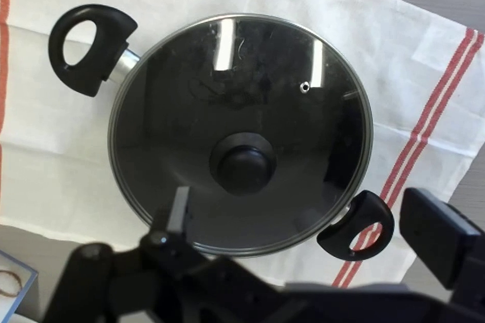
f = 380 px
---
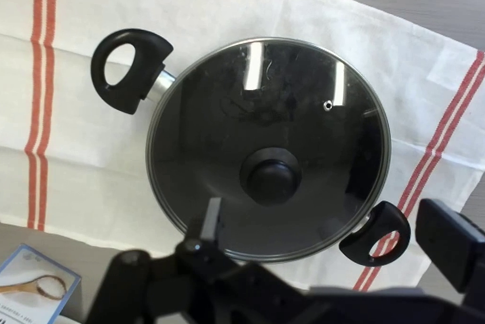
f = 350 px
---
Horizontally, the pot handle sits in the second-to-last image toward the right.
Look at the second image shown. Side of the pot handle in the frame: right.
